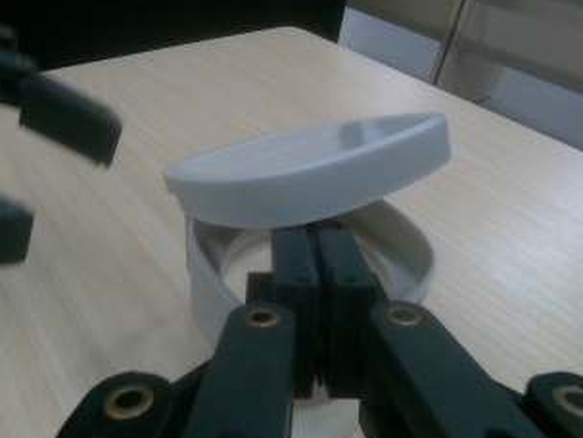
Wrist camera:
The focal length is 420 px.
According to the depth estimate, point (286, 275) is 7.9 cm from the camera.
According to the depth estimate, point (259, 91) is 45.0 cm from the camera.
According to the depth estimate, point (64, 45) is 84.4 cm from the camera.
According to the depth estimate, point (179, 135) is 36.8 cm from the camera.
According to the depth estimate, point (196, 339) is 22.0 cm from the camera.
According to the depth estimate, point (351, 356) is 7.7 cm from the camera.
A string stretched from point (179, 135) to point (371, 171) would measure 30.0 cm.
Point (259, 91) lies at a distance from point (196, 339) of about 30.6 cm.
